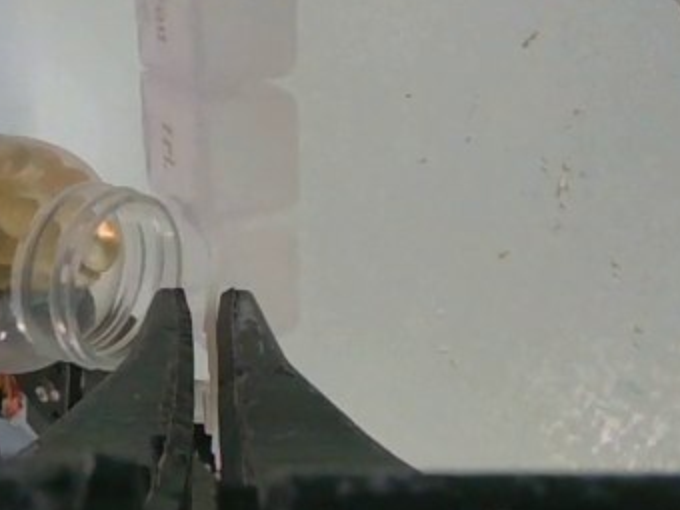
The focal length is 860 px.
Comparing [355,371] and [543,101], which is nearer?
[543,101]

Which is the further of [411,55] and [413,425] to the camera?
[413,425]

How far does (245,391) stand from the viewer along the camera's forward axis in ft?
0.314

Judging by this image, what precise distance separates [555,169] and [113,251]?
12.6 cm

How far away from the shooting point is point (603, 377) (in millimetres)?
250

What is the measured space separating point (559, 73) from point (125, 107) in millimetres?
190

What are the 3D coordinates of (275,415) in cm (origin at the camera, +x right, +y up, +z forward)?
(-0.7, -1.6, 8.9)

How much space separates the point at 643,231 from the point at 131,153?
21.2 cm

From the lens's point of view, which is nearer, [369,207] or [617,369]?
[617,369]

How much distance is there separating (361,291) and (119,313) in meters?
0.145

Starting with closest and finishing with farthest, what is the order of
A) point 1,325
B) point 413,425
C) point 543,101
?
point 1,325, point 543,101, point 413,425

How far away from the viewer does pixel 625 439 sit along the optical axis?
0.831 feet

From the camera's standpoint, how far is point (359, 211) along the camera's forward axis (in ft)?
0.934

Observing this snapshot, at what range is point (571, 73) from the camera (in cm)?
22.0

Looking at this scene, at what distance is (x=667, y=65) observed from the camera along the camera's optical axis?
0.206m

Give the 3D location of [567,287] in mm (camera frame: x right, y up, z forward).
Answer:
(60, -8, 246)

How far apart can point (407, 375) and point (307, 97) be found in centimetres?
9.9

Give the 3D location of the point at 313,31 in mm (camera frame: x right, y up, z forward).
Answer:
(-9, 70, 267)

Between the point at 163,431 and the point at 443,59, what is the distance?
179 millimetres

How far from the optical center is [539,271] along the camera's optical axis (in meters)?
0.250

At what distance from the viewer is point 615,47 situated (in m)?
0.211

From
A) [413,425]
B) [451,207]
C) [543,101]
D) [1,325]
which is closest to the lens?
[1,325]

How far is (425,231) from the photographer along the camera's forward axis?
0.884 ft
